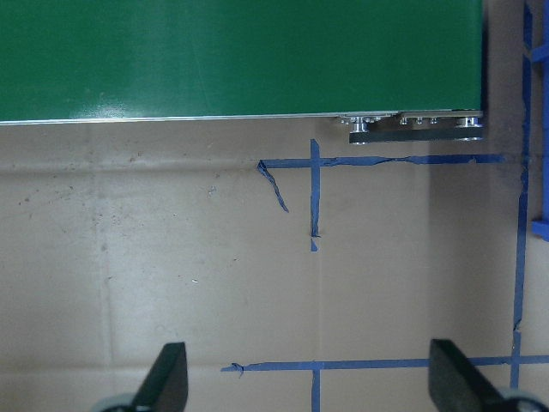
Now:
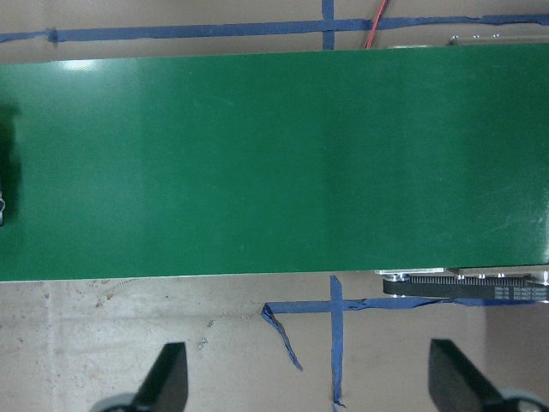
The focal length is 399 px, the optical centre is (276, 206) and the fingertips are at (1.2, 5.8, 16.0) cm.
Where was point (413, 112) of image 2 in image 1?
out of view
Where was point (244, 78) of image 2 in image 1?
out of view
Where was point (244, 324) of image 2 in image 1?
[244, 176]
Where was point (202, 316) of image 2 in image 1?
[212, 169]
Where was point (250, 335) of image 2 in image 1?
[249, 184]
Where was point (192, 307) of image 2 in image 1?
[204, 163]
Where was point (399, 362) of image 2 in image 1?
[362, 207]
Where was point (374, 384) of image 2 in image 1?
[343, 224]
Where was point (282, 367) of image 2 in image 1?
[273, 210]
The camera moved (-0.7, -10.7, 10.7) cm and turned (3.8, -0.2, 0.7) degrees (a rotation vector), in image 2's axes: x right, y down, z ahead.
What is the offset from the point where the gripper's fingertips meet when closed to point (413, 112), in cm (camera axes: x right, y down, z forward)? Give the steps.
Match in image 1: out of view, so can't triangulate
Estimated depth: about 27.2 cm
Right of the camera = (x - centre x) * depth / focal length = (413 - 276) * 27.2 / 399 = 9.3 cm
Down from the camera = (y - centre y) * depth / focal length = (112 - 206) * 27.2 / 399 = -6.4 cm
Offset = (right, down, depth) - fingertips = (9.3, -6.4, 27.2) - (1.2, 5.8, 16.0) = (8.1, -12.2, 11.2) cm
Between the fingers? no
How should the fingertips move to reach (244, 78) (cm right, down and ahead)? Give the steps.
Match in image 1: out of view, so can't triangulate
Estimated depth: about 27.2 cm
Right of the camera = (x - centre x) * depth / focal length = (244 - 276) * 27.2 / 399 = -2.2 cm
Down from the camera = (y - centre y) * depth / focal length = (78 - 206) * 27.2 / 399 = -8.7 cm
Offset = (right, down, depth) - fingertips = (-2.2, -8.7, 27.2) - (1.2, 5.8, 16.0) = (-3.4, -14.5, 11.2) cm
Between the fingers? no
